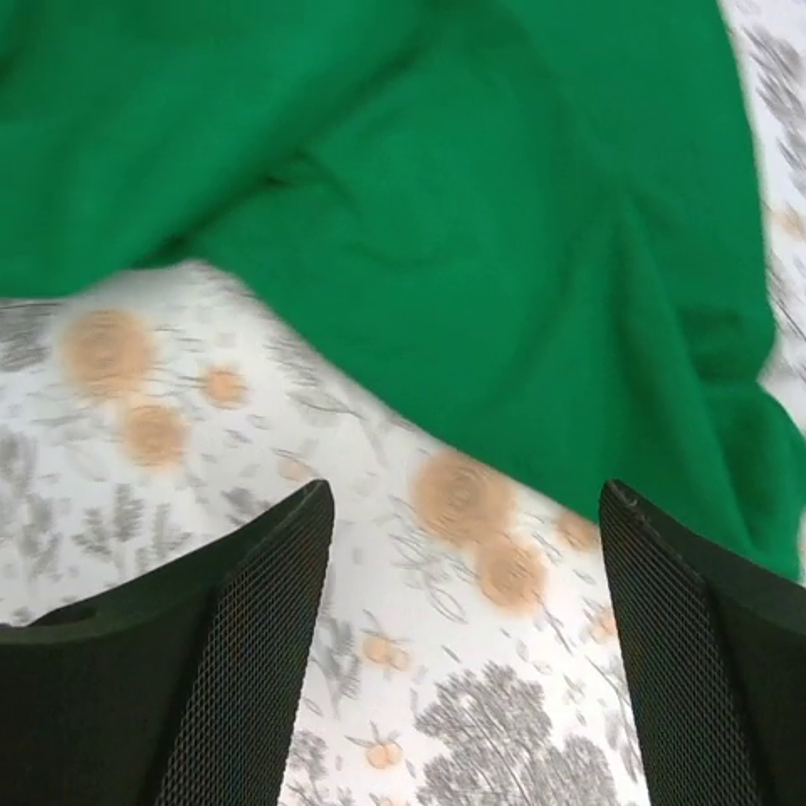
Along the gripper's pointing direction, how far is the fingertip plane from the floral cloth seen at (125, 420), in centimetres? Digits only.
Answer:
10.2
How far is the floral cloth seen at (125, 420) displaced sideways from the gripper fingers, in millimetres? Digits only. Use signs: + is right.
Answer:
-152
